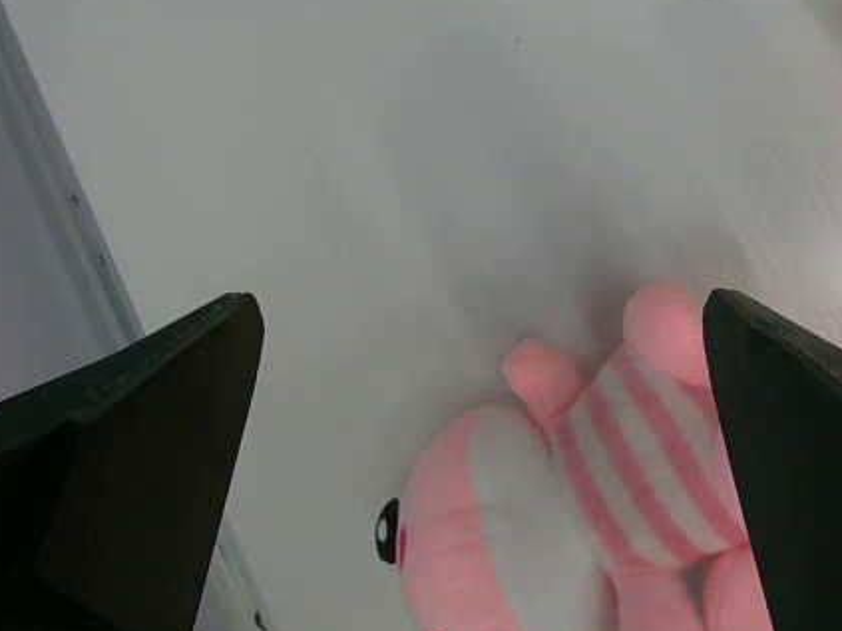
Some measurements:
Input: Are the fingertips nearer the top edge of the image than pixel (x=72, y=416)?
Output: Yes.
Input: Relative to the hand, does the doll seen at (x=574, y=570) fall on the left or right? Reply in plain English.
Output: Right, I think.
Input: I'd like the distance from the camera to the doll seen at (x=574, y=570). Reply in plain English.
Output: Depth: 0.284 m.
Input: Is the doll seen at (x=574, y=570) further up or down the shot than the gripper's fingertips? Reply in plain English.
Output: The doll seen at (x=574, y=570) is further down in the shot.
